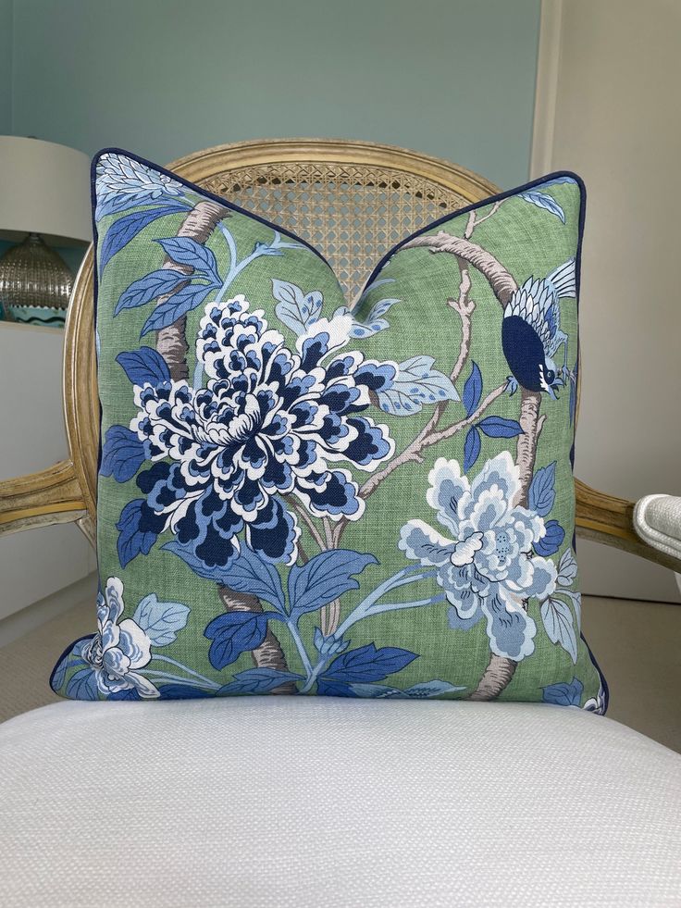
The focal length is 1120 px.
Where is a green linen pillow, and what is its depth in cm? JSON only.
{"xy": [333, 454], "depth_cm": 93.5}
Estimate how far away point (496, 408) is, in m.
0.955
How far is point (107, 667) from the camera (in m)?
0.951
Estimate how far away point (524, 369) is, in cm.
96.7
